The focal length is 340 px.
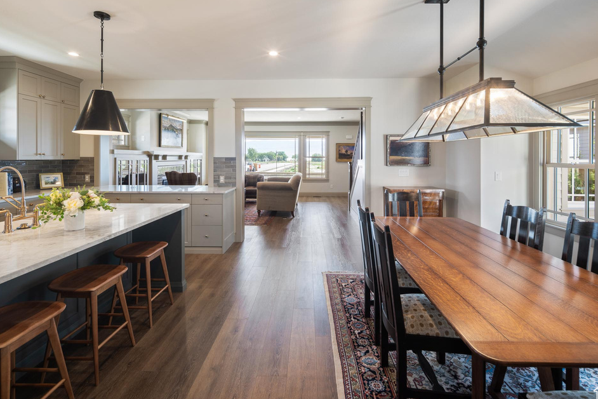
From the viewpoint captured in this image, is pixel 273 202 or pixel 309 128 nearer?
pixel 273 202

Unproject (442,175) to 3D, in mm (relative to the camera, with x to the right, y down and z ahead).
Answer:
(2052, -344, 4880)

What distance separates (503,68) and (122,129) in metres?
4.03

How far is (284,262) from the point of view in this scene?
164 inches

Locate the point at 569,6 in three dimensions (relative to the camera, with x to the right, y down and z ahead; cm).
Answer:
(204, -145, 255)

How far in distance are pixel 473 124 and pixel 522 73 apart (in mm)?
2925

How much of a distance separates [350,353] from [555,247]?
9.44 feet

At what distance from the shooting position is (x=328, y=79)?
15.8ft

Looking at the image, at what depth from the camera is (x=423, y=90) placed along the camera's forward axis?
4.77 m

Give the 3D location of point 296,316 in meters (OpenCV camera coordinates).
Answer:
(-0.02, 0.93, 2.72)

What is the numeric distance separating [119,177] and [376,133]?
14.5 ft

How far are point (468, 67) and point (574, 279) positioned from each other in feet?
11.0

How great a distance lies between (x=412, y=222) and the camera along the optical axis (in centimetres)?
301

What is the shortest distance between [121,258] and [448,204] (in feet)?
13.6

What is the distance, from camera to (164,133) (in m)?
7.76

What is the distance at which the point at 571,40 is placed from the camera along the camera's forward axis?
2978 mm

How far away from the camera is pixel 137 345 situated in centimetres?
226

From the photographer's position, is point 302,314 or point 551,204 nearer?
point 302,314

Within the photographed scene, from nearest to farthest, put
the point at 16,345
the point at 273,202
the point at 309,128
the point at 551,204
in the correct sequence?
the point at 16,345 → the point at 551,204 → the point at 273,202 → the point at 309,128

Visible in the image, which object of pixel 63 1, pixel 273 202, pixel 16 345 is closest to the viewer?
pixel 16 345

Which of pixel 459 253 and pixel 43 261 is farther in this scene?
pixel 459 253

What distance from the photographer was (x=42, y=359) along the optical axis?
81.5 inches

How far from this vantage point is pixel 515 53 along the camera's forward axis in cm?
349
